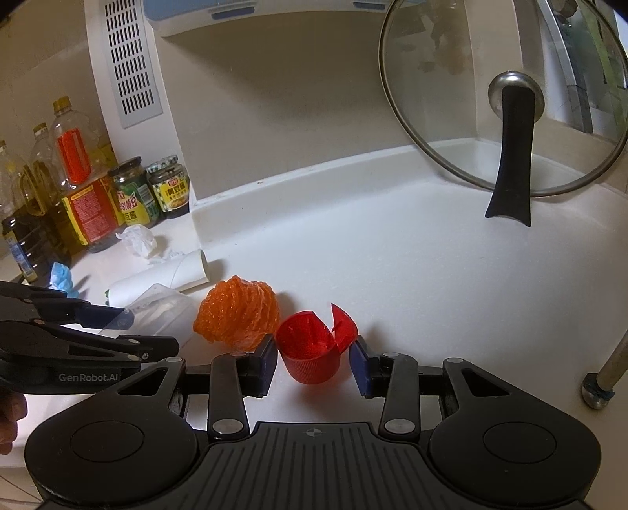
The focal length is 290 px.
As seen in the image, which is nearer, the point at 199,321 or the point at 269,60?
the point at 199,321

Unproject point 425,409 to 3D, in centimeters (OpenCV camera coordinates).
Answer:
(5.9, 7.2, 13.2)

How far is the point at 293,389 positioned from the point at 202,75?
1.032 feet

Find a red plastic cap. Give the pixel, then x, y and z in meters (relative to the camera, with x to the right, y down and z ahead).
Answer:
(310, 347), at (0.000, 0.038, 0.144)

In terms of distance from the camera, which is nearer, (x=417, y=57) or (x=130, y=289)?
(x=130, y=289)

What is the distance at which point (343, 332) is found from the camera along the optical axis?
14.0 cm

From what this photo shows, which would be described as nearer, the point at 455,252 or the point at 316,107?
the point at 455,252

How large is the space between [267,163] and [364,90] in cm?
16.1

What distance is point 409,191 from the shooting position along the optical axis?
0.389m

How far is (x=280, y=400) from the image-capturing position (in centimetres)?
16.7

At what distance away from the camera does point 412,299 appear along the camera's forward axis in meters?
0.220

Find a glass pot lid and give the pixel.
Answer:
(506,102)

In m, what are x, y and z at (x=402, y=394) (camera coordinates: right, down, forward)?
(0.025, 0.033, 0.071)

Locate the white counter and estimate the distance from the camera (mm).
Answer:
(432,275), 238 mm

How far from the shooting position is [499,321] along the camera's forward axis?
18.3cm

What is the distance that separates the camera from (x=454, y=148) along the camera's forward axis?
0.400 metres

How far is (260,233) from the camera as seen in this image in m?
0.351

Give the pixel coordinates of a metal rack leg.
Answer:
(605, 377)

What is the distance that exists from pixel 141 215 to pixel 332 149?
1.083 ft

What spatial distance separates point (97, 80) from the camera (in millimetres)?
333

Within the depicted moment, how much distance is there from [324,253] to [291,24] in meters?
0.272
